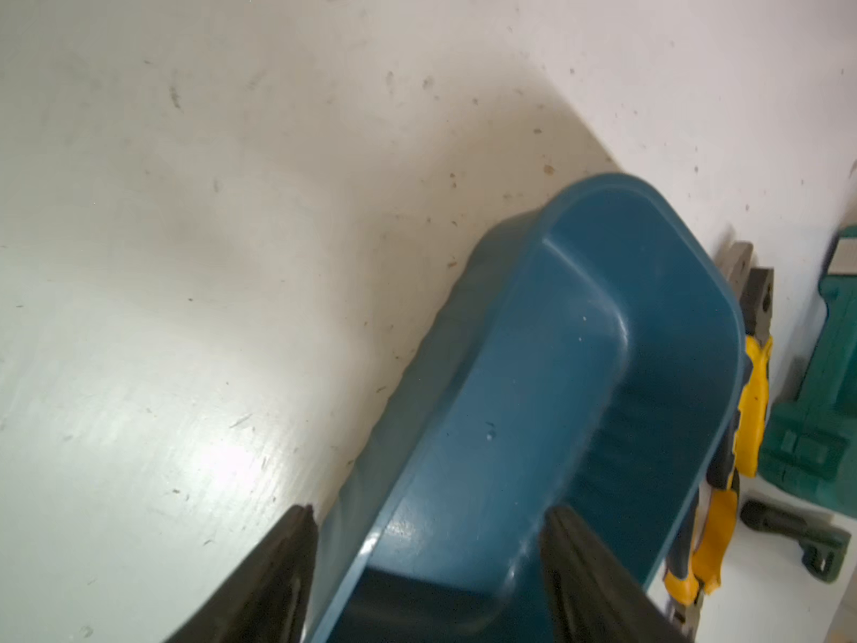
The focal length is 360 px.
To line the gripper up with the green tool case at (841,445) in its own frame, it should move 13 inches to the right and 5 inches down.
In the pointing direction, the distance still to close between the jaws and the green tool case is 6 inches.
